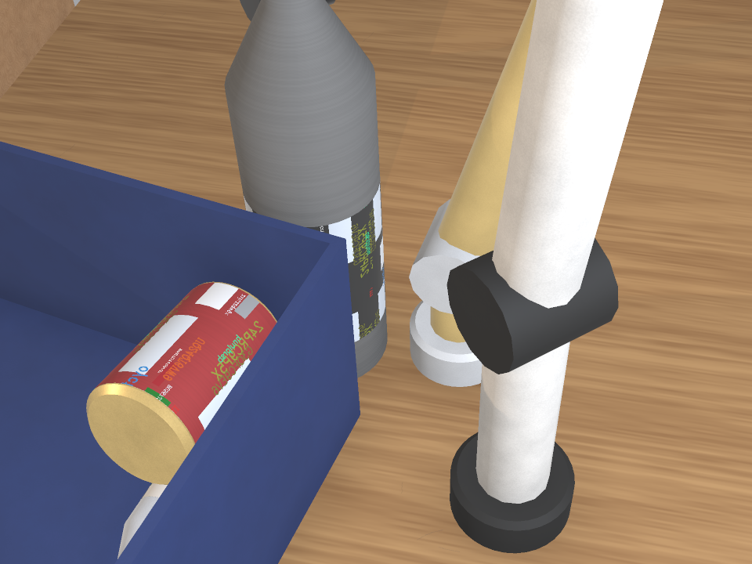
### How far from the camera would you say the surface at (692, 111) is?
~931 millimetres

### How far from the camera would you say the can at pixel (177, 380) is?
~557 millimetres

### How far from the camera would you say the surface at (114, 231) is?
~665 millimetres

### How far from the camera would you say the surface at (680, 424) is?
~691 millimetres

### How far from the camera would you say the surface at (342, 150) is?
~580 millimetres

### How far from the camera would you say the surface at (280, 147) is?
~572 millimetres

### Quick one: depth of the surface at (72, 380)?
~734 millimetres

